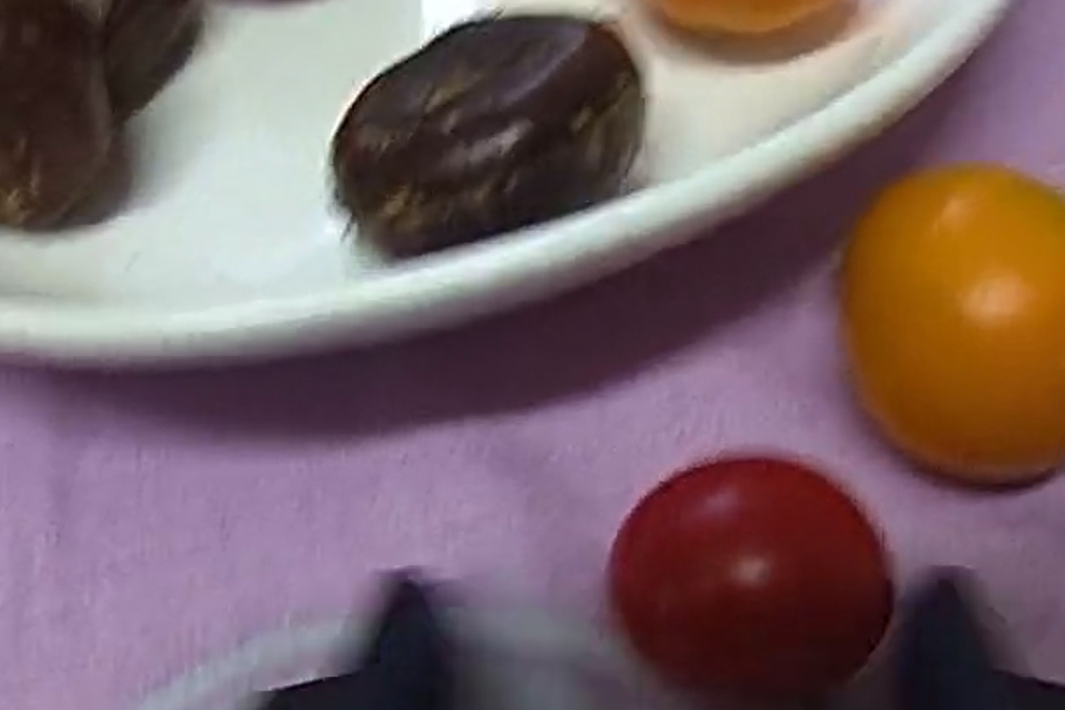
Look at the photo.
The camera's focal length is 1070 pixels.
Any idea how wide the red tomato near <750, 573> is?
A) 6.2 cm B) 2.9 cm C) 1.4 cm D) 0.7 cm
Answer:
B)
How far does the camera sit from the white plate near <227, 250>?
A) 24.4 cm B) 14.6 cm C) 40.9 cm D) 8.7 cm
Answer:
B)
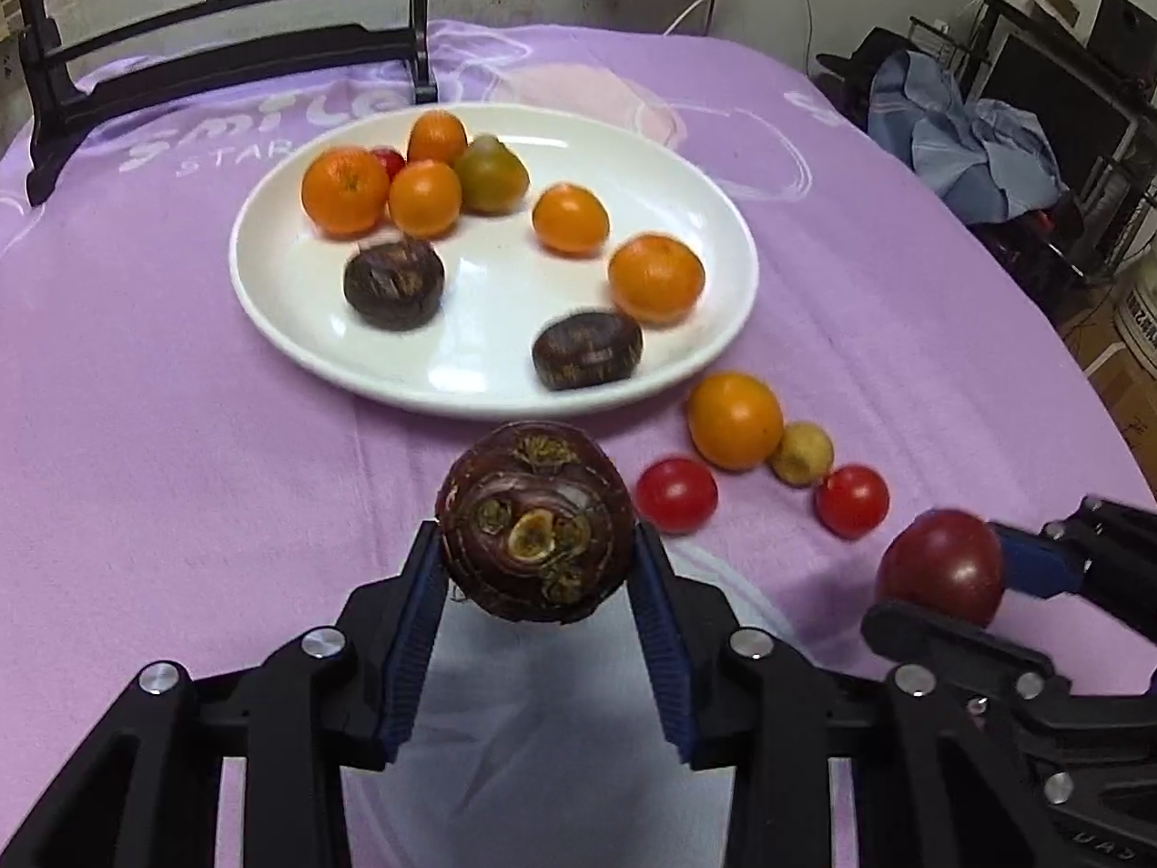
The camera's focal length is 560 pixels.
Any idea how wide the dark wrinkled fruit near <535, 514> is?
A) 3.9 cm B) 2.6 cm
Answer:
A)
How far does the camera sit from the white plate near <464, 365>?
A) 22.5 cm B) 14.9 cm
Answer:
A)
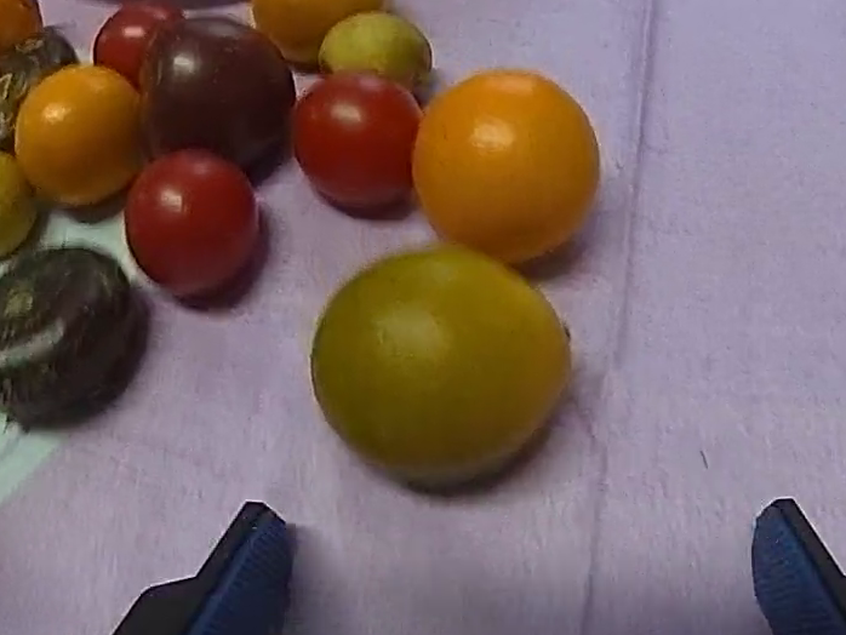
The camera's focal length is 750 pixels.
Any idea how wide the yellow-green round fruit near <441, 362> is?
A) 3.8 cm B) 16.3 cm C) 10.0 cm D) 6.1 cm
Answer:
A)
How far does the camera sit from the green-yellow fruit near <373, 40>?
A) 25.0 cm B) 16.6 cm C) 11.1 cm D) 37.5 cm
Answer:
B)
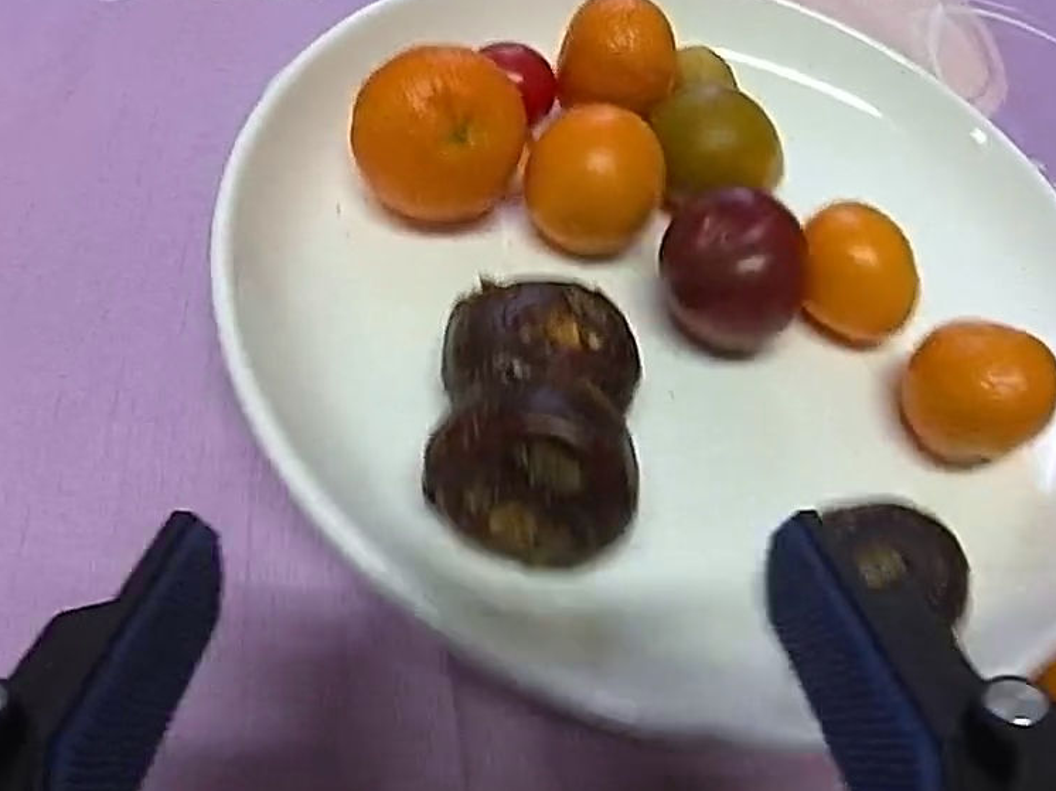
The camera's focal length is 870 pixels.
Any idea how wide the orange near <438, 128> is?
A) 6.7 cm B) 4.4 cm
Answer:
B)
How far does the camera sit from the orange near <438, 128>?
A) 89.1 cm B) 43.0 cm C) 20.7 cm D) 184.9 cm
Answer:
C)
